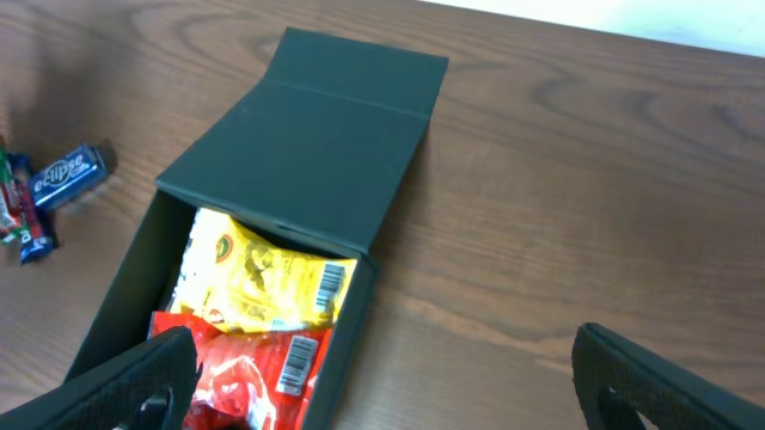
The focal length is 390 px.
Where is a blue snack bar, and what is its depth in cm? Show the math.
Position in the image: (75, 172)
Opposite edges: (34, 199), (100, 157)
Apparent size = √((100 − 34)² + (199 − 157)²) = 78 px
Real size ≈ 8.5 cm
Depth = focal length × real size / apparent size = 390 × 8.5 / 78 = 42.5 cm
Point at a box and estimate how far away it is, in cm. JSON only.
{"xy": [295, 165], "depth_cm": 35.4}
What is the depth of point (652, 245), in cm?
34.9
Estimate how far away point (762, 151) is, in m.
0.360
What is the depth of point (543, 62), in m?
0.414
